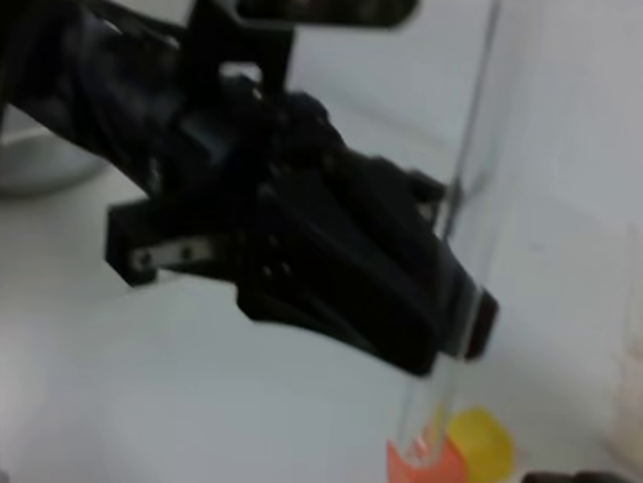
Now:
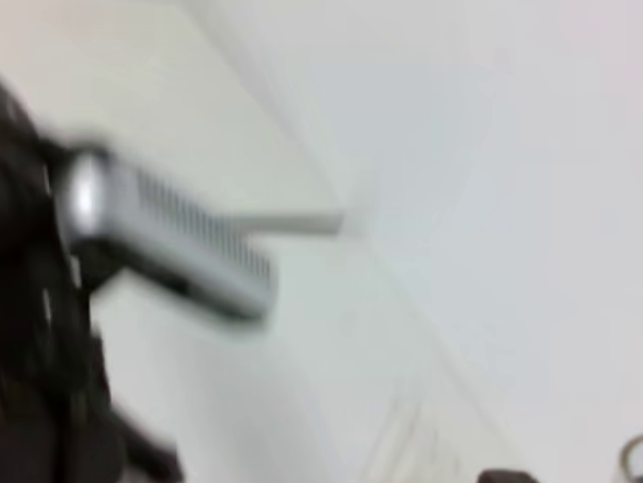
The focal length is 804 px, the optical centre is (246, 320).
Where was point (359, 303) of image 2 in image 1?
[542, 236]
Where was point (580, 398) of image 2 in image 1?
out of view
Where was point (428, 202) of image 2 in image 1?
[570, 117]
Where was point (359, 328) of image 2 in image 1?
[553, 255]
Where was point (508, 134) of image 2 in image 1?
[622, 14]
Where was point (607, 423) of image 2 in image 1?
out of view
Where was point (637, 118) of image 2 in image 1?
out of view
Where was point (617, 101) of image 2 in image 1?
out of view
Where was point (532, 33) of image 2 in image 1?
out of view
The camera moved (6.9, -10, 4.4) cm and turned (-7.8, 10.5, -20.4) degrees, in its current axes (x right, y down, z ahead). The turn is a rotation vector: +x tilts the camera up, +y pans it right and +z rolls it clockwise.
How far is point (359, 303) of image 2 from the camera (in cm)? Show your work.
Match in image 1: (542, 236)
Lens distortion: small
With the camera's turn undone = (542, 236) rotated by (7.8, -10.5, 20.4) degrees = (418, 213)
Parallax in y = 213 - 303 = -90 px
Pixels from centre = 213 - 320 = -107 px
Depth = (focal length × move down - pixels from centre × move ahead) / parallax = (804 × (-10) - (-107) × 4.4) / (-90) = (-8040 - (-470.8)) / (-90) = -7569.2 / (-90) = 84.1 cm
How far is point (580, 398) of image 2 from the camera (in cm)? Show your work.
Match in image 1: out of view, so can't triangulate
Estimated depth ≈ 62.7 cm
